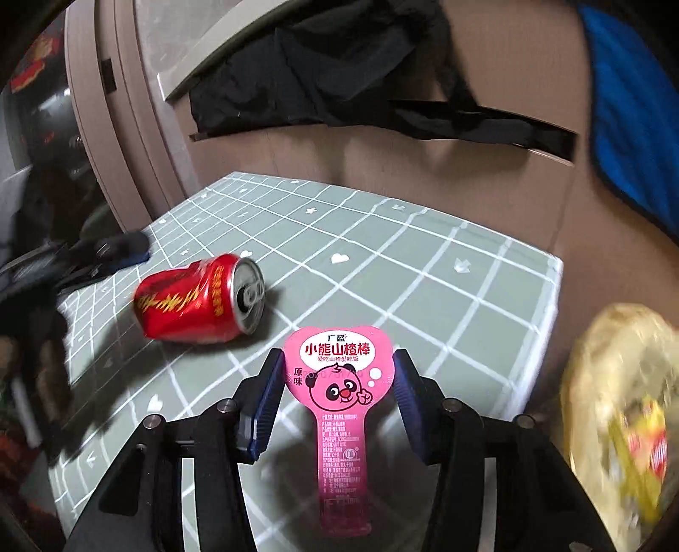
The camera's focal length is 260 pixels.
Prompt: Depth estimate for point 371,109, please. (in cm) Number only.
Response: 21.4

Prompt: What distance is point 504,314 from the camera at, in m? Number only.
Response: 0.158

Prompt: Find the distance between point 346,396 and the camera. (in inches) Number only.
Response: 4.0

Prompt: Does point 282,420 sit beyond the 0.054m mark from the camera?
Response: Yes

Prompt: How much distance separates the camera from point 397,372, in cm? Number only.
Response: 10.5

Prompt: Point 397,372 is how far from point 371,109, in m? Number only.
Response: 0.238

